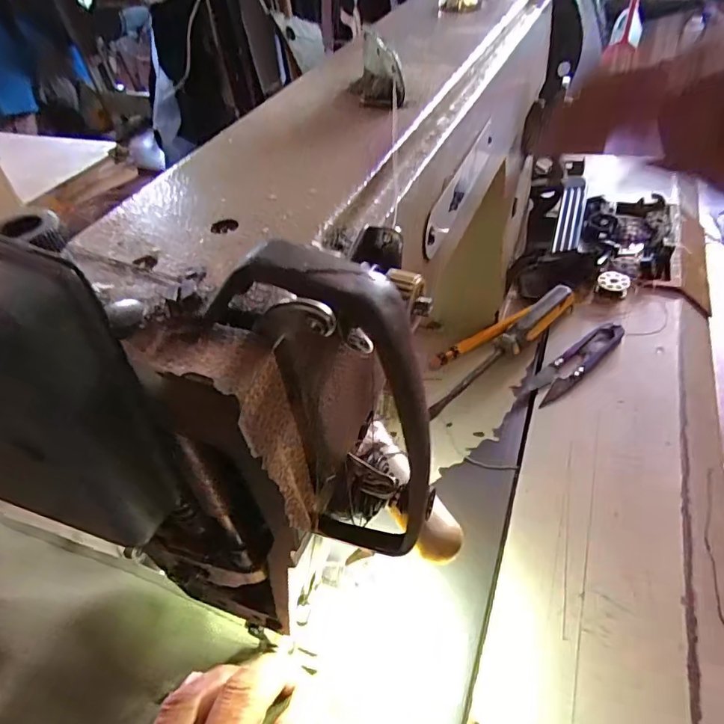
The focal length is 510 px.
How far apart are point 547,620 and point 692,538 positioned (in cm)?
10.1

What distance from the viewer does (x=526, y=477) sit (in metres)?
0.320

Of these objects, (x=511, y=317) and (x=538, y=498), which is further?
(x=511, y=317)

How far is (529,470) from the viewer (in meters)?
0.324

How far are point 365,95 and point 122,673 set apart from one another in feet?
0.934

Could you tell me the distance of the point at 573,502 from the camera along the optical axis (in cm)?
30.7

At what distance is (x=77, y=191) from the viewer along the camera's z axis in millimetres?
725

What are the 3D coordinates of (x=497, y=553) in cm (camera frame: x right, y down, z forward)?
(7.6, 10.8, 28.9)

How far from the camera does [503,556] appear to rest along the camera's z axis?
28.7 cm

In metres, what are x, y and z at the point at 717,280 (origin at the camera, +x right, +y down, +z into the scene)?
(1.087, -0.248, 1.567)

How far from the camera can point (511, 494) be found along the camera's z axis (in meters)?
0.314

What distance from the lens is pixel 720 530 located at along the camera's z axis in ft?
0.991

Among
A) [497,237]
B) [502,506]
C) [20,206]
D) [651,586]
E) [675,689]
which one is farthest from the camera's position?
[20,206]

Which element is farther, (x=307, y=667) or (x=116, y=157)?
(x=116, y=157)

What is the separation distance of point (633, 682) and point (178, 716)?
20.0 cm

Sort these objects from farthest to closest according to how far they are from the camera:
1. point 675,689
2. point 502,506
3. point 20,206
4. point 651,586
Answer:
point 20,206, point 502,506, point 651,586, point 675,689

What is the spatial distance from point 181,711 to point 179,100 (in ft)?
3.916

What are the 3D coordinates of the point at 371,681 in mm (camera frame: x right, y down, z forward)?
(5, 154, 247)

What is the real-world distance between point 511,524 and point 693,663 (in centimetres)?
10.1

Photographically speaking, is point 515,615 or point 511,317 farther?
point 511,317

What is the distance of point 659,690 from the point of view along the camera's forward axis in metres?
0.233

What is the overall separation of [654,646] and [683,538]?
6.6cm

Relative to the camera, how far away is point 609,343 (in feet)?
1.299
